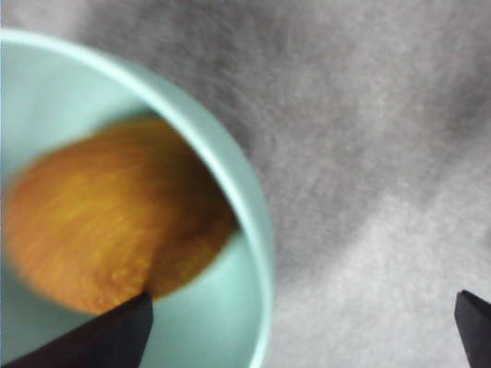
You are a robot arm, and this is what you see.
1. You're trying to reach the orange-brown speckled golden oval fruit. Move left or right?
Left, that's it.
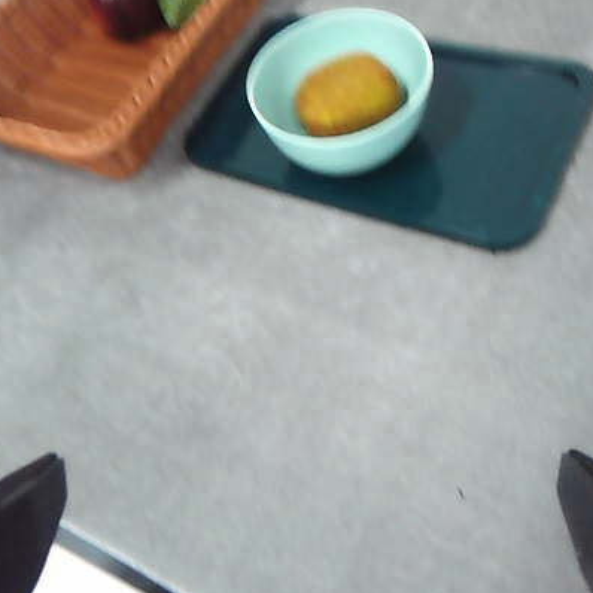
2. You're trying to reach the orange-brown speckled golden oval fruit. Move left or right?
Right, that's it.
